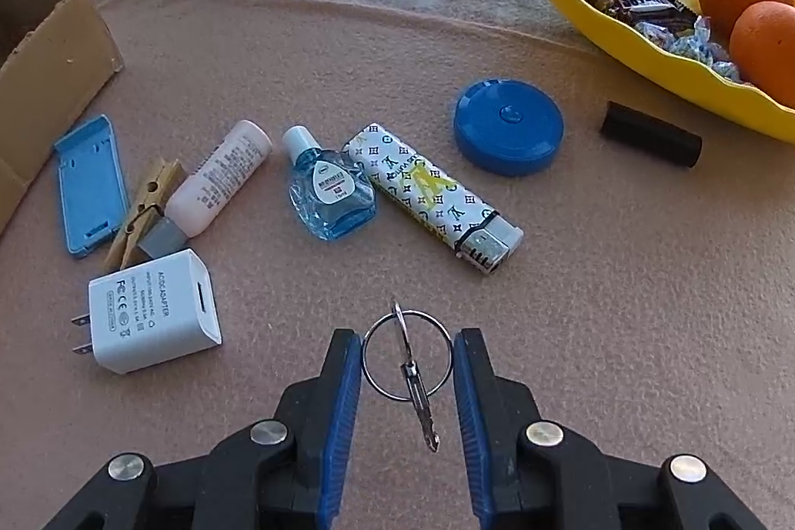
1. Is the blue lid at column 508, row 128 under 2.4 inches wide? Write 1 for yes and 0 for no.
1
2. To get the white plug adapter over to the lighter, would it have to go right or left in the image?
Right
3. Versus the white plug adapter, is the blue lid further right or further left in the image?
Right
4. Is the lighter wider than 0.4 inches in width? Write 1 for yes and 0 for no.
1
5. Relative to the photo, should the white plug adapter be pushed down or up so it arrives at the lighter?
Up
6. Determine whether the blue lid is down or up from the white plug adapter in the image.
Up
